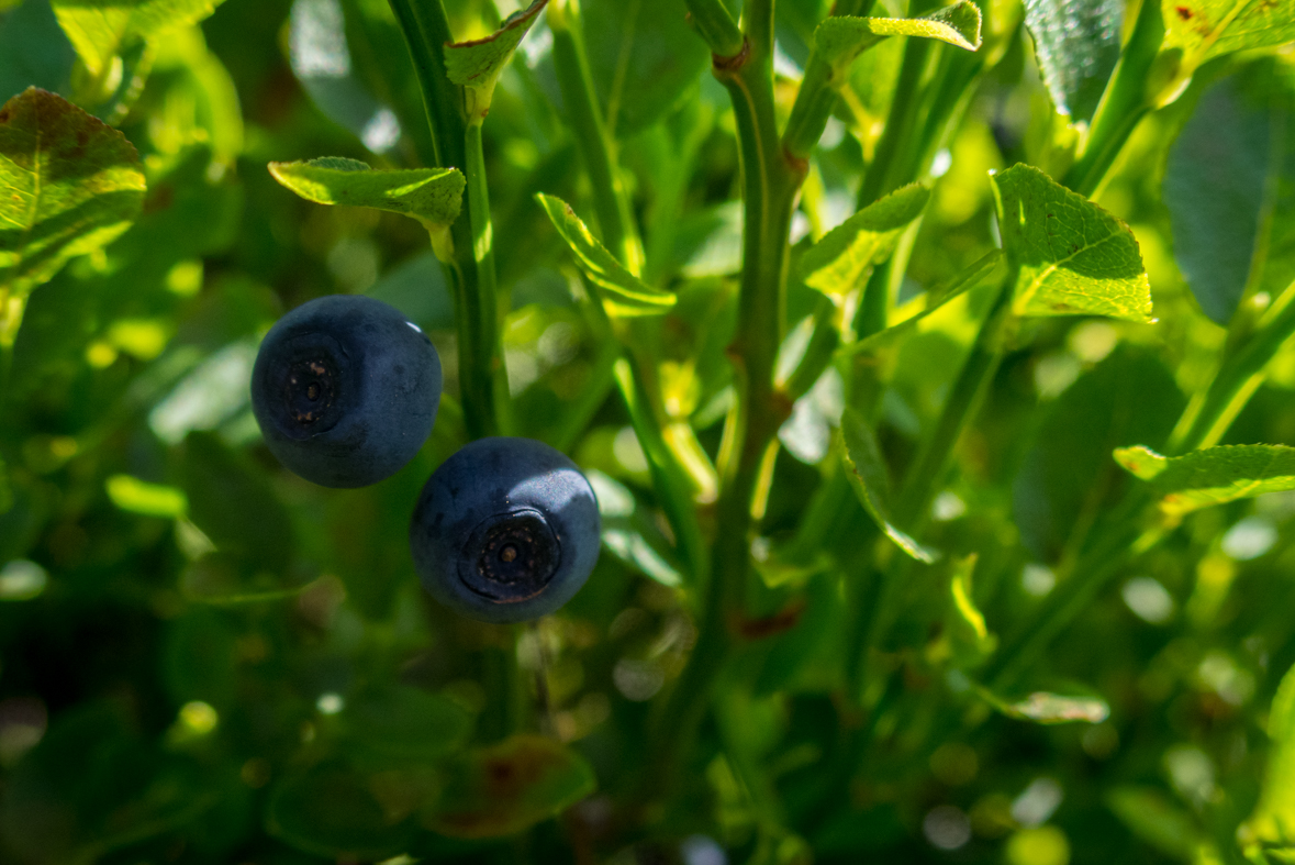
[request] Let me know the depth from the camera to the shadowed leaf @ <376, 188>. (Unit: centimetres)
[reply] approx. 5.3 centimetres
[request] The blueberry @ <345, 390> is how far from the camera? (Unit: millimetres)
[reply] approx. 60 millimetres
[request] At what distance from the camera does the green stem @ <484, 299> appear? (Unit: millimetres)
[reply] approx. 61 millimetres
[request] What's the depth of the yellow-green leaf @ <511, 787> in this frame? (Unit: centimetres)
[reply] approx. 7.8 centimetres
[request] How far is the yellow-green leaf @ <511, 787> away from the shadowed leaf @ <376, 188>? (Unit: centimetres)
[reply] approx. 3.7 centimetres
